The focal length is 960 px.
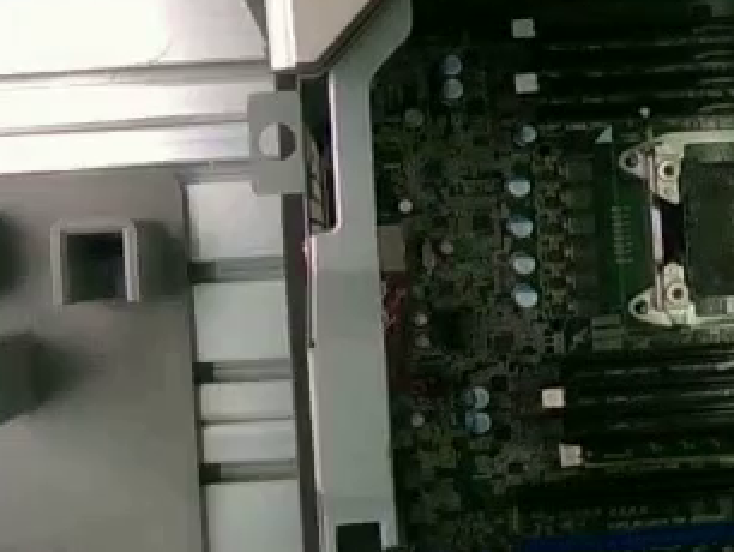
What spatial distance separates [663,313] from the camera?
0.362 m

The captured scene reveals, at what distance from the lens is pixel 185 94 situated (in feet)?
1.239

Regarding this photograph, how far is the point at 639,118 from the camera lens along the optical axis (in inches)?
14.06

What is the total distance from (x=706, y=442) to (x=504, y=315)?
8.9 cm

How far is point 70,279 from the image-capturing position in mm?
345

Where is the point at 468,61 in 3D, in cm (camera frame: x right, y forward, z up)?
(3.9, 35.6, 8.1)

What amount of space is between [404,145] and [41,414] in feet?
0.578

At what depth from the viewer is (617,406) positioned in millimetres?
360

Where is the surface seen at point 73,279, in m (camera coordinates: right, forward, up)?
(-0.106, 0.345, -0.001)

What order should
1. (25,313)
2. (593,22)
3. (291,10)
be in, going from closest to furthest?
(291,10)
(593,22)
(25,313)

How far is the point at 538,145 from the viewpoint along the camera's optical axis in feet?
1.173

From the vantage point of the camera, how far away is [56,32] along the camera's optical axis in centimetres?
37.6

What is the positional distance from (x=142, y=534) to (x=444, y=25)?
22.9cm

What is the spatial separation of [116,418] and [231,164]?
0.110m

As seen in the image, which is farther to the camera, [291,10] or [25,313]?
[25,313]

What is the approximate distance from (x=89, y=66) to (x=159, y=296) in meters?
0.096

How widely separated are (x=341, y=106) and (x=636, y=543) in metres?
0.221

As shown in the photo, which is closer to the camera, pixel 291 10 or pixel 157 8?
pixel 291 10

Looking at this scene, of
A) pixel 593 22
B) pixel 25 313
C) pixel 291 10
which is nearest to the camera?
pixel 291 10

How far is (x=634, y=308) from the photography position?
362 millimetres

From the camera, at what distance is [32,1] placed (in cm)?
37.6

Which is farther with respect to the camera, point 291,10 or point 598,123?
point 598,123

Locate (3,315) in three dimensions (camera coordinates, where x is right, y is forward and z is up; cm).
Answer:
(-14.2, 37.5, -1.5)
